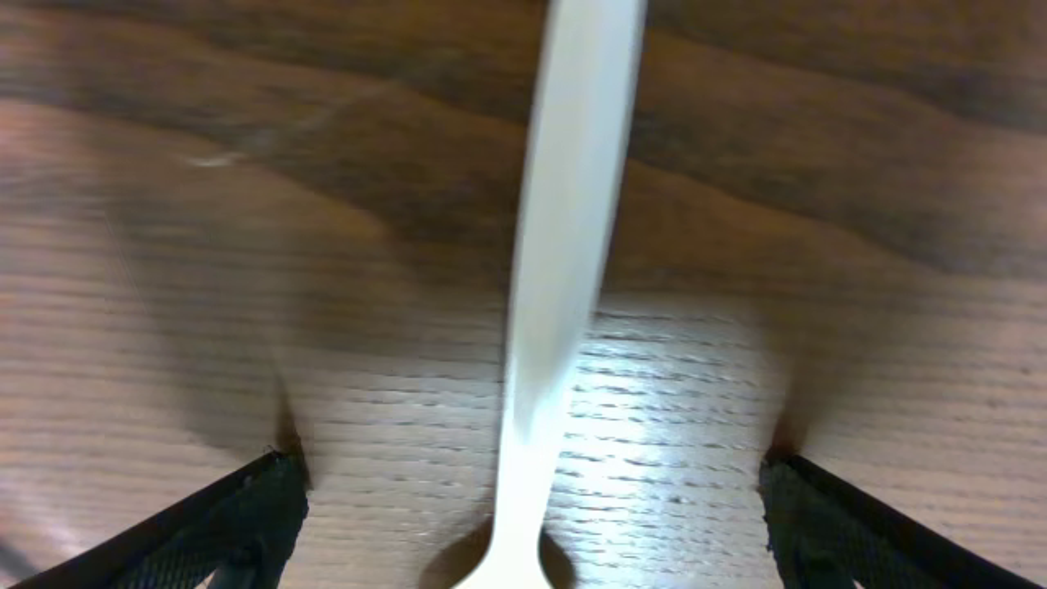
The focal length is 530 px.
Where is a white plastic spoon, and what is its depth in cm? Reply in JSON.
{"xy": [594, 26], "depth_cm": 6.2}
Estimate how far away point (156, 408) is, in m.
0.092
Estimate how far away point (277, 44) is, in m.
0.065
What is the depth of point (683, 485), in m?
0.097
